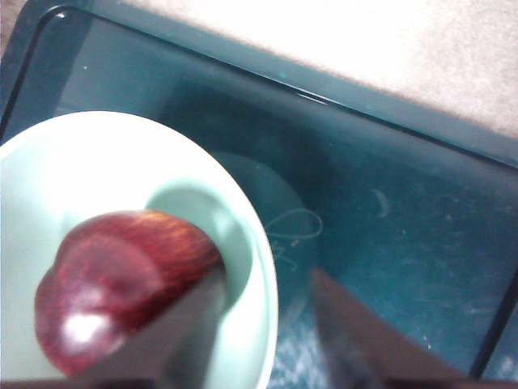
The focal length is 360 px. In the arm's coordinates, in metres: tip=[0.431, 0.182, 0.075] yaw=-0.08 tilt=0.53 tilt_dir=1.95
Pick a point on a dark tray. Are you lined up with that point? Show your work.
Dark tray: at (371, 186)
Going straight down, the gripper lands at: (268, 281)
Gap right in the image ~ 0.035 m
Gap up in the image ~ 0.036 m
Image right, in the arm's axes = (cos(yaw), sin(yaw)) = (cos(-0.08), sin(-0.08)) = (0.997, -0.080)
Image up, in the arm's axes = (-sin(yaw), cos(yaw)) = (0.080, 0.997)
Move = gap right * image right + gap up * image up = 0.035 * (0.997, -0.080) + 0.036 * (0.080, 0.997) = (0.038, 0.033) m
Target = tip + move = (0.431, 0.182) + (0.038, 0.033) = (0.469, 0.215) m
Length of the move = sqrt(0.038**2 + 0.033**2) = 0.050 m
Lined up (within 0.02 m)? 0.050 >= 0.02, so no
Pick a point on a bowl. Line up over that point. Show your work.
Bowl: at (78, 166)
Going straight down, the gripper lands at: (268, 281)
Gap right in the image ~ -0.068 m
Gap up in the image ~ 0.040 m
Image right, in the arm's axes = (cos(yaw), sin(yaw)) = (cos(-0.08), sin(-0.08)) = (0.997, -0.080)
Image up, in the arm's axes = (-sin(yaw), cos(yaw)) = (0.080, 0.997)
Move = gap right * image right + gap up * image up = -0.068 * (0.997, -0.080) + 0.040 * (0.080, 0.997) = (-0.065, 0.045) m
Target = tip + move = (0.431, 0.182) + (-0.065, 0.045) = (0.366, 0.227) m
Length of the move = sqrt((-0.065)**2 + 0.045**2) = 0.079 m
Already lined up (within 0.02 m)? 0.079 >= 0.02, so no
